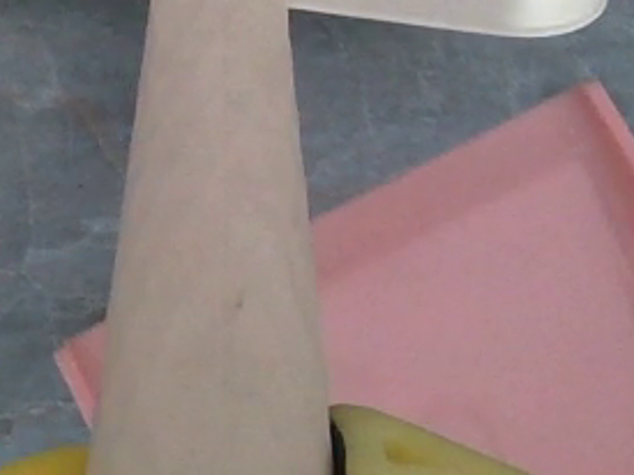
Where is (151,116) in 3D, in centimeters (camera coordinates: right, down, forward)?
(-2.0, -1.4, 10.6)

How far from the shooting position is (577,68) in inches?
9.19

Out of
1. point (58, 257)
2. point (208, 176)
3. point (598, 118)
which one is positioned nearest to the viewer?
point (208, 176)

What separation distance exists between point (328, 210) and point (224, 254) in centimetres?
13.5

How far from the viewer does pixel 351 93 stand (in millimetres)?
222

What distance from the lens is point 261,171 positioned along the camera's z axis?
0.101 metres

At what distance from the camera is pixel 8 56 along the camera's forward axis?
202 mm

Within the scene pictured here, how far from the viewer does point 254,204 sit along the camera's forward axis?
97 mm

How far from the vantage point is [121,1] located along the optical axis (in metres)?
0.205

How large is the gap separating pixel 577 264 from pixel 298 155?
148 mm

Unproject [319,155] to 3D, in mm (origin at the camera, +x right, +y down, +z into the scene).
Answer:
(0, -20, 223)

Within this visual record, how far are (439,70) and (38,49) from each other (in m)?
0.097

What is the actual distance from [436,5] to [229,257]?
8.6 centimetres

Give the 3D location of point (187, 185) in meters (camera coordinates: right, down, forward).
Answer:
(-0.014, -0.006, 0.096)

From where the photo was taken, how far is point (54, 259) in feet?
0.697

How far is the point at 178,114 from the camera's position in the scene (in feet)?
0.342

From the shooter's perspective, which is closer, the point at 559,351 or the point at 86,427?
the point at 86,427

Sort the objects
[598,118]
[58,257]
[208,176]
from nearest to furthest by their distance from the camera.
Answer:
[208,176] → [58,257] → [598,118]

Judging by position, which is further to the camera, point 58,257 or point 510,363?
point 510,363

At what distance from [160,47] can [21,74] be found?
0.333 feet

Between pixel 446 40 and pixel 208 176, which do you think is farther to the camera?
pixel 446 40

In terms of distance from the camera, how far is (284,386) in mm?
84
